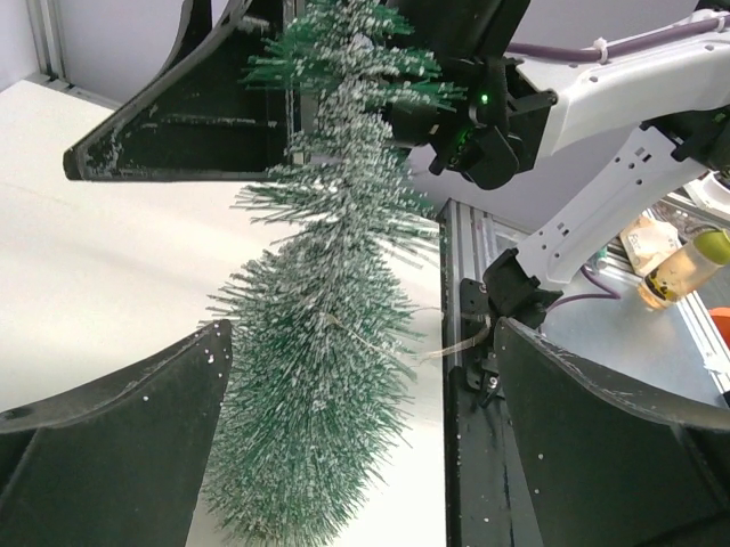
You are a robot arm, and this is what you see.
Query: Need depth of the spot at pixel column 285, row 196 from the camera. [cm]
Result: 18.8 cm.
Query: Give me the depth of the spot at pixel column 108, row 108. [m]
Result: 0.716 m.
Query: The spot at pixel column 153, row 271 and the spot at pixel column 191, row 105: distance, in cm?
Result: 40.4 cm.
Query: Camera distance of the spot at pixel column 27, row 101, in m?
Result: 0.659 m.
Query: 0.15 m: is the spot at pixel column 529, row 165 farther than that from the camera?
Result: Yes.
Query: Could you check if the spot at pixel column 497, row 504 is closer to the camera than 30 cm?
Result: No.
